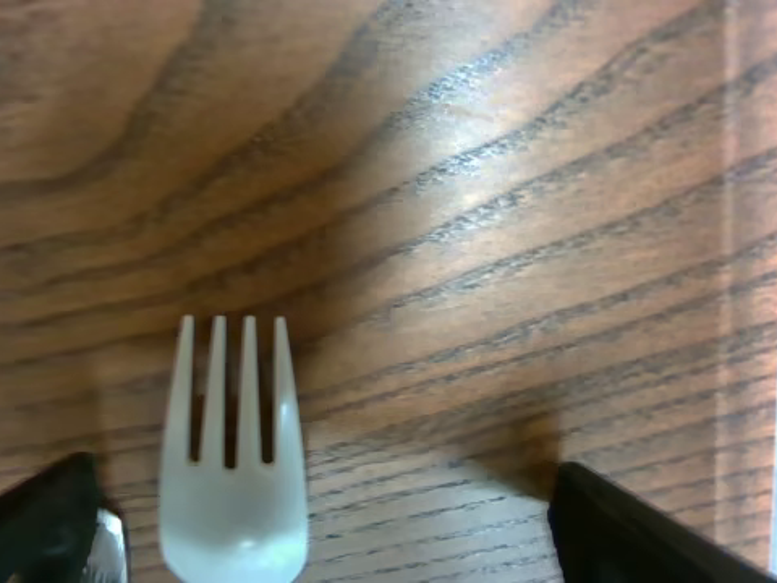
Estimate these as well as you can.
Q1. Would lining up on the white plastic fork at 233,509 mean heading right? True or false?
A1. false

